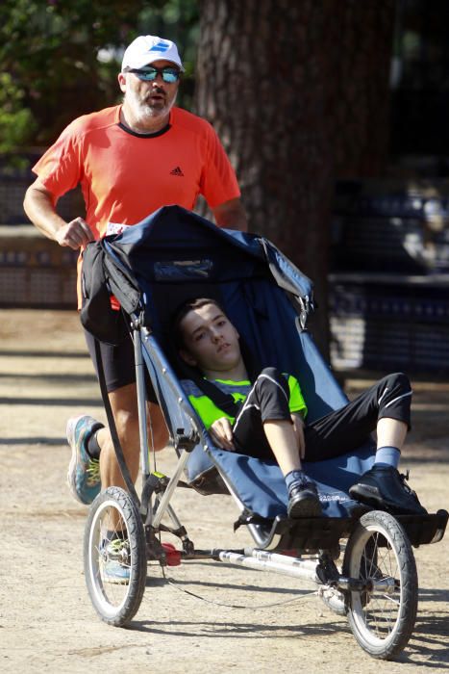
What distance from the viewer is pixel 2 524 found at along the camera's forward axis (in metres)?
14.0

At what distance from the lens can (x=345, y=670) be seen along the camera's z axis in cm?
973

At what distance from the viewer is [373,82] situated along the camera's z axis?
2867 cm

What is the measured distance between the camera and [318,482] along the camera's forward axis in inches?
408

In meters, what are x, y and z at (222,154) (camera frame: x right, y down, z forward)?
(-0.01, -0.78, 12.53)

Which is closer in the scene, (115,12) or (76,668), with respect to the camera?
(76,668)

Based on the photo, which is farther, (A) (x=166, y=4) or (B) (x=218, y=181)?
(A) (x=166, y=4)

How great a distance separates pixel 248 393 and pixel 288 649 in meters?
1.28

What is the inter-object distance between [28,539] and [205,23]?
31.9 feet

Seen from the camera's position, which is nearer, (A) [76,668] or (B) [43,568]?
(A) [76,668]

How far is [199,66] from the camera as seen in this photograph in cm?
2272

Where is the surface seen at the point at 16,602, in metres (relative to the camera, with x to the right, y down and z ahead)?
(-0.80, 1.02, 11.36)

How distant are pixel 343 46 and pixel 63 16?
3646mm

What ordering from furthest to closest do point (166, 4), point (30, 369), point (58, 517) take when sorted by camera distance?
point (166, 4) > point (30, 369) > point (58, 517)

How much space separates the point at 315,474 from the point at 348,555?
0.49m

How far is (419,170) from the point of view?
3547 cm

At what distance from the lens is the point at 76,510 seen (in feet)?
48.6

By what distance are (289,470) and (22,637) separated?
1.18 m

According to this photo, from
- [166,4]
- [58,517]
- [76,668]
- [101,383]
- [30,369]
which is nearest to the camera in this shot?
[76,668]

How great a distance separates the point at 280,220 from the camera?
22.3 metres

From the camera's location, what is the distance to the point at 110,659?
32.5 ft

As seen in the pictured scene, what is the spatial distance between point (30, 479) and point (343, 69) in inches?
499

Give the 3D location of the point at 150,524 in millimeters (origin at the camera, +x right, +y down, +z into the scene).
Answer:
(-278, 703, 11055)
